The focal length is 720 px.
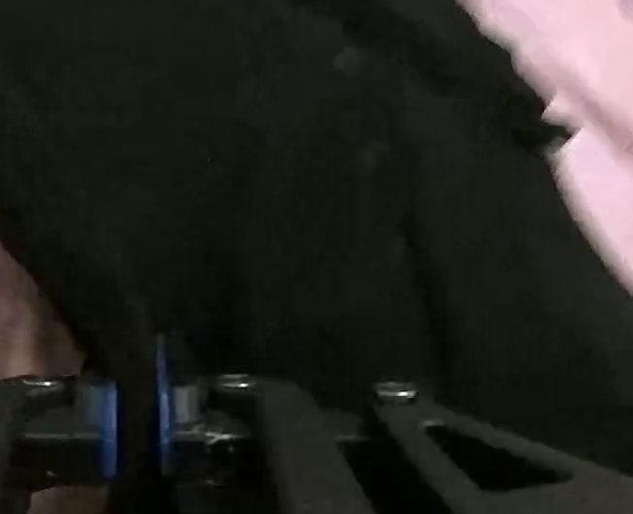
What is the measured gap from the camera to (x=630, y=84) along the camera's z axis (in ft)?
3.706

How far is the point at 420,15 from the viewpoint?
44.7 cm

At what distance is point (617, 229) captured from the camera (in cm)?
62.8

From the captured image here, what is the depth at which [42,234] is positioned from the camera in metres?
0.151

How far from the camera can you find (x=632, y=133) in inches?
32.93

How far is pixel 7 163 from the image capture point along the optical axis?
15.7 centimetres

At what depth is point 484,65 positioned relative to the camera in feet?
1.558

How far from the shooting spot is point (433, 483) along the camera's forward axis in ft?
0.265

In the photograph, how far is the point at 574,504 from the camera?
75 millimetres
